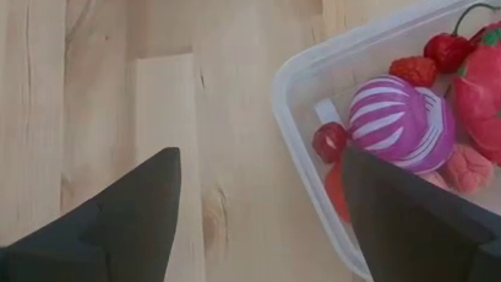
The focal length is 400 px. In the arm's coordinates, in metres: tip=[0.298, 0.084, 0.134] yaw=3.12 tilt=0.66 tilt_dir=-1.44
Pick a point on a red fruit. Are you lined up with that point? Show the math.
Red fruit: at (328, 142)
Going straight down, the gripper lands at: (275, 189)
Error right in the picture ~ 0.032 m
Error up in the picture ~ 0.025 m
Picture right, in the arm's axes = (cos(yaw), sin(yaw)) = (cos(3.12), sin(3.12)) = (-1.000, 0.022)
Picture up, in the arm's axes = (-sin(yaw), cos(yaw)) = (-0.022, -1.000)
Move = error right * picture right + error up * picture up = 0.032 * (-1.000, 0.022) + 0.025 * (-0.022, -1.000) = (-0.033, -0.024) m
New position = tip + move = (0.298, 0.084) + (-0.033, -0.024) = (0.265, 0.060) m
Length of the move = sqrt((-0.033)**2 + (-0.024)**2) = 0.041 m
Lined up (within 0.02 m)? 0.041 >= 0.02, so no
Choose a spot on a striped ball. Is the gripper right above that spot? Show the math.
Striped ball: at (386, 125)
Going straight down, the gripper lands at: (275, 189)
Error right in the picture ~ 0.059 m
Error up in the picture ~ 0.029 m
Picture right, in the arm's axes = (cos(yaw), sin(yaw)) = (cos(3.12), sin(3.12)) = (-1.000, 0.022)
Picture up, in the arm's axes = (-sin(yaw), cos(yaw)) = (-0.022, -1.000)
Move = error right * picture right + error up * picture up = 0.059 * (-1.000, 0.022) + 0.029 * (-0.022, -1.000) = (-0.060, -0.028) m
New position = tip + move = (0.298, 0.084) + (-0.060, -0.028) = (0.238, 0.056) m
Length of the move = sqrt((-0.060)**2 + (-0.028)**2) = 0.066 m
Lined up (within 0.02 m)? 0.066 >= 0.02, so no
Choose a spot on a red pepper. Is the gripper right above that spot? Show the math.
Red pepper: at (448, 48)
Going straight down, the gripper lands at: (275, 189)
Error right in the picture ~ 0.107 m
Error up in the picture ~ 0.080 m
Picture right, in the arm's axes = (cos(yaw), sin(yaw)) = (cos(3.12), sin(3.12)) = (-1.000, 0.022)
Picture up, in the arm's axes = (-sin(yaw), cos(yaw)) = (-0.022, -1.000)
Move = error right * picture right + error up * picture up = 0.107 * (-1.000, 0.022) + 0.080 * (-0.022, -1.000) = (-0.109, -0.078) m
New position = tip + move = (0.298, 0.084) + (-0.109, -0.078) = (0.189, 0.006) m
Length of the move = sqrt((-0.109)**2 + (-0.078)**2) = 0.134 m
Lined up (within 0.02 m)? 0.134 >= 0.02, so no
